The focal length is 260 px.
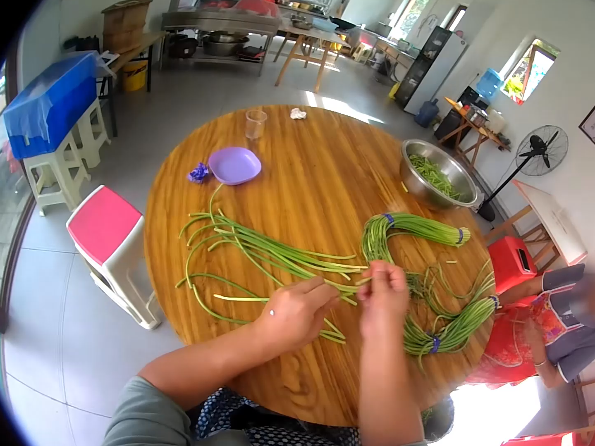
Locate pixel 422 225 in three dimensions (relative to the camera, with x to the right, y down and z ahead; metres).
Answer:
(0.358, 0.005, 0.671)

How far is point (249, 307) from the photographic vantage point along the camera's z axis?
1.463 ft

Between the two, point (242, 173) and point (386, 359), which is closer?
point (386, 359)

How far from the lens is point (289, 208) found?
0.62 metres

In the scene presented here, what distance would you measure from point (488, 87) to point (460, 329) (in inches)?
152.93

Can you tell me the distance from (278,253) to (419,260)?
0.37 metres

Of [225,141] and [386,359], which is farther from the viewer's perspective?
[225,141]

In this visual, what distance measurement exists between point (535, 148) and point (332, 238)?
2835 mm

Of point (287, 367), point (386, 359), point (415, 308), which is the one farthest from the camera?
point (415, 308)

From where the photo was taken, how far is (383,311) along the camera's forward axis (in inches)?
13.00

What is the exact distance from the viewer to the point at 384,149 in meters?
0.93

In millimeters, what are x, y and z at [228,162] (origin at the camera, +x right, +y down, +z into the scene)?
(-186, -156, 642)

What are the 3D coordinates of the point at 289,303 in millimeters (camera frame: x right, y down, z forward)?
(-12, 102, 314)

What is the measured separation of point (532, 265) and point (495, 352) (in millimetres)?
903

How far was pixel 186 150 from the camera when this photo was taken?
26.22 inches

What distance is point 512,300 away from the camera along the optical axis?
728mm

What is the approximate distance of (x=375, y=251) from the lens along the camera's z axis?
1.814 feet

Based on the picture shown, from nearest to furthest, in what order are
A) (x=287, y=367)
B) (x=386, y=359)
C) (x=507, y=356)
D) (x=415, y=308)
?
(x=386, y=359) → (x=287, y=367) → (x=415, y=308) → (x=507, y=356)

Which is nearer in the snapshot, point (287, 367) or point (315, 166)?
point (287, 367)

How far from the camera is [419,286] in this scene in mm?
554

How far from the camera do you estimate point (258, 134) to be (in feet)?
2.57

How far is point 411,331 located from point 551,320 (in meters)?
0.66

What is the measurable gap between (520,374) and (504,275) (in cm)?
68.1
